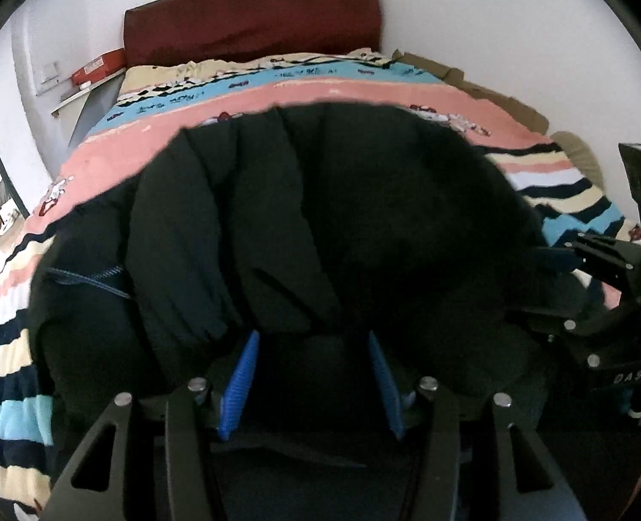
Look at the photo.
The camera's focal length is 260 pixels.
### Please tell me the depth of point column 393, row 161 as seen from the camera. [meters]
0.117 m

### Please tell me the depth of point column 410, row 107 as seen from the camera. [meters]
0.654 m

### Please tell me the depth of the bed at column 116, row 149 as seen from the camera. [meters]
0.429 m

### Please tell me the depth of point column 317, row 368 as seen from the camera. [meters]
0.101 m

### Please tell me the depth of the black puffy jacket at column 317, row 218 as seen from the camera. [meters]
0.115 m

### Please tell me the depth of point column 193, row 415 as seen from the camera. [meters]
0.056 m

